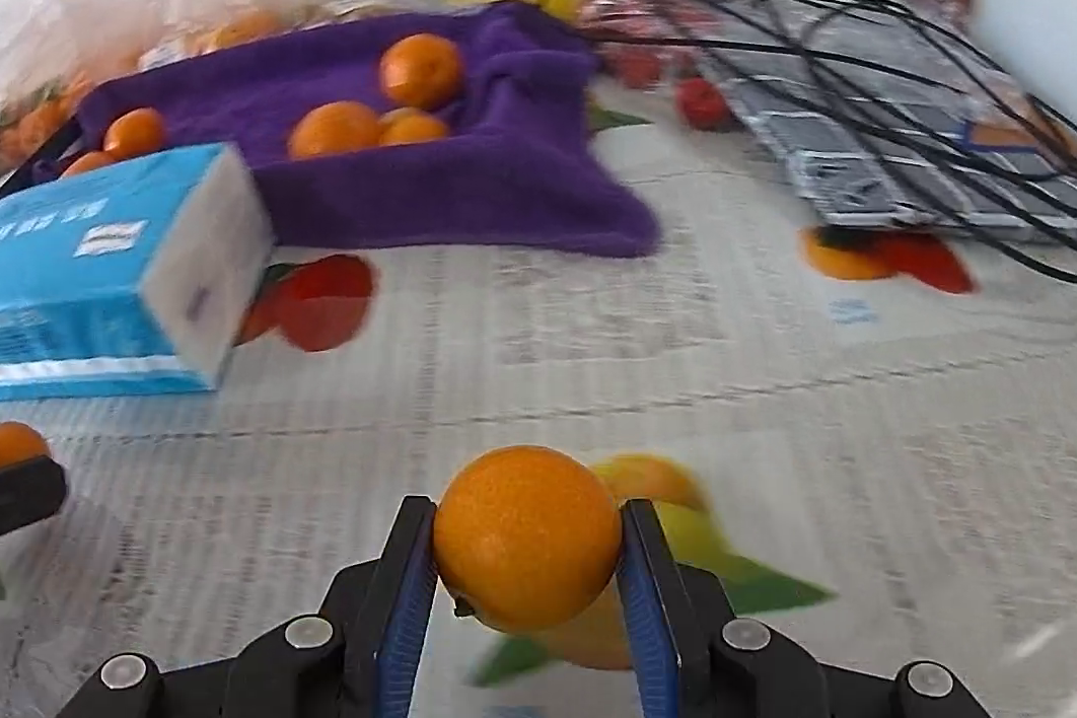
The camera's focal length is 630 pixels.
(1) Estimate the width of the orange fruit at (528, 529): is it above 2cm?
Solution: yes
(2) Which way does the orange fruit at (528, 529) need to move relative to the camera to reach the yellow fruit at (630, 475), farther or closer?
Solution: farther
